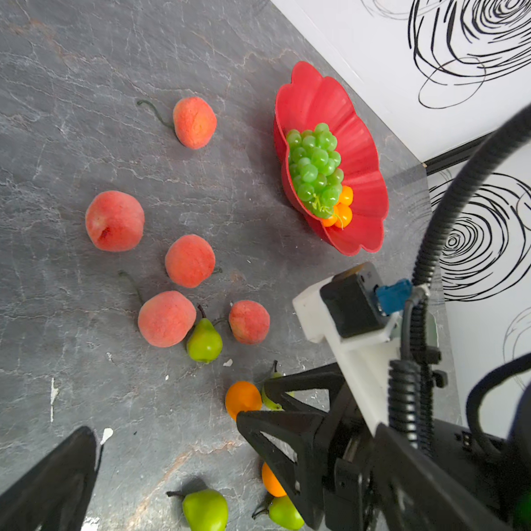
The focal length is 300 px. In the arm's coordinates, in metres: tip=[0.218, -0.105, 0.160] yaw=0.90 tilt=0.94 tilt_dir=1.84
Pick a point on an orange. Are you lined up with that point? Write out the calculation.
Orange: pixel (243, 395)
Spot straight below the gripper: (93, 391)
Gap right in the picture ≈ 0.118 m
Gap up in the picture ≈ -0.010 m
Picture right, in the arm's axes = (cos(yaw), sin(yaw)) = (cos(0.90), sin(0.90)) = (0.622, 0.783)
Picture up, in the arm's axes = (-sin(yaw), cos(yaw)) = (-0.783, 0.622)
Move = gap right · picture right + gap up · picture up = 0.118 · (0.622, 0.783) + (-0.010) · (-0.783, 0.622) = (0.081, 0.086) m
Goal = tip + move = (0.218, -0.105) + (0.081, 0.086) = (0.299, -0.019) m
Distance to move = √(0.081² + 0.086²) = 0.118 m
Lined up (within 0.02 m)? 0.118 ≥ 0.02, so no
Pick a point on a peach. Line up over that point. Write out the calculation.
Peach: pixel (116, 213)
Spot straight below the gripper: (93, 391)
Gap right in the picture ≈ -0.006 m (measured parallel to the ground, though from here the point appears right of the landing spot)
Gap up in the picture ≈ 0.114 m
Picture right, in the arm's axes = (cos(yaw), sin(yaw)) = (cos(0.90), sin(0.90)) = (0.622, 0.783)
Picture up, in the arm's axes = (-sin(yaw), cos(yaw)) = (-0.783, 0.622)
Move = gap right · picture right + gap up · picture up = -0.006 · (0.622, 0.783) + 0.114 · (-0.783, 0.622) = (-0.093, 0.066) m
Goal = tip + move = (0.218, -0.105) + (-0.093, 0.066) = (0.125, -0.039) m
Distance to move = √((-0.093)² + 0.066²) = 0.114 m
Lined up before the move (within 0.02 m)? 0.114 ≥ 0.02, so no
